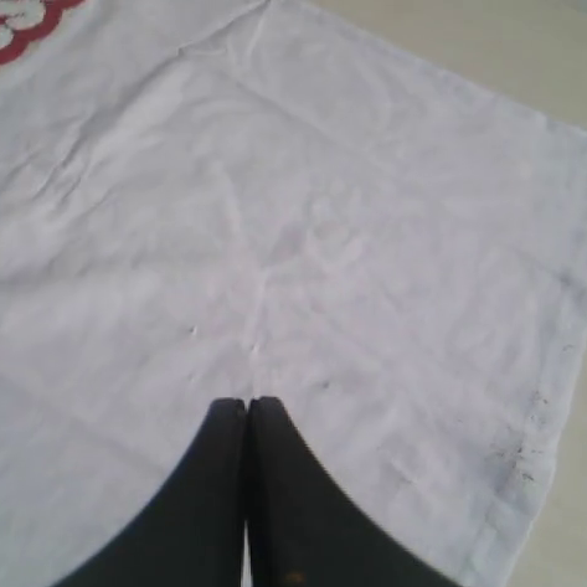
What is the forward (approach-axis) distance from the jaw tips to the hem at (580, 312)?
Around 232 mm forward.

The gripper must shift which way to line up with the hem at (580, 312), left or right?
It's right for the hem at (580, 312).

